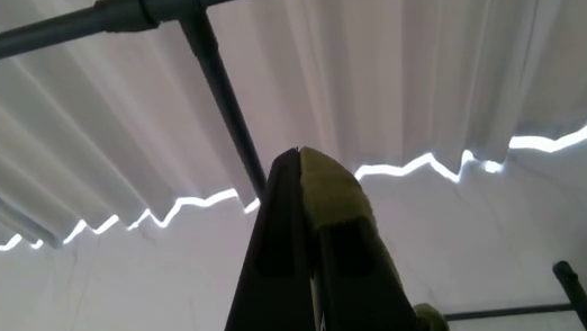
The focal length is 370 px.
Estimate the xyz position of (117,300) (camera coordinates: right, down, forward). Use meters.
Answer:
(-0.672, 0.514, 1.340)

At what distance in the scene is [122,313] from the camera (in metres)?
1.306

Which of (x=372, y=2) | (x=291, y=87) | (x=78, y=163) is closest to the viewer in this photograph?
(x=372, y=2)

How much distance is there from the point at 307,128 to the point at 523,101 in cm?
67.2

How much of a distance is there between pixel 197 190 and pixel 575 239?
4.328 feet

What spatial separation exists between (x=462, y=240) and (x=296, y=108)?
0.704m

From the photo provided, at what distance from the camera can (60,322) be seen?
132.8 cm

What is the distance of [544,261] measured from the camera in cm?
116.1

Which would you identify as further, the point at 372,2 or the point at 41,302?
the point at 41,302

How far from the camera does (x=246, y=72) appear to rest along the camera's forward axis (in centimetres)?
108.9

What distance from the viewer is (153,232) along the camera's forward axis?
1495mm

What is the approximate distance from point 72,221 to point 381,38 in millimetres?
1444

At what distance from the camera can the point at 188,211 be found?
1530 millimetres

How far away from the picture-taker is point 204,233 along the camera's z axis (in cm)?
145.1

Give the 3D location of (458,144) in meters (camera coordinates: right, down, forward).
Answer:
(0.567, -0.071, 1.308)

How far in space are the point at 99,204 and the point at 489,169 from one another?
1.535 metres

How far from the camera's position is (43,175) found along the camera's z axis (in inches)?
51.67

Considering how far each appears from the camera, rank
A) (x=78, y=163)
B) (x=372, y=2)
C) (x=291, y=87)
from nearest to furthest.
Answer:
(x=372, y=2), (x=291, y=87), (x=78, y=163)

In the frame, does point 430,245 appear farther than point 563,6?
Yes

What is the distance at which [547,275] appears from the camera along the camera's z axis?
44.69 inches

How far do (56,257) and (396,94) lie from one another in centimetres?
152.2

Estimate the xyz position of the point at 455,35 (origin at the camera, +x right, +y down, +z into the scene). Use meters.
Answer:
(0.441, -0.354, 1.033)

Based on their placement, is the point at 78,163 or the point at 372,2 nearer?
the point at 372,2
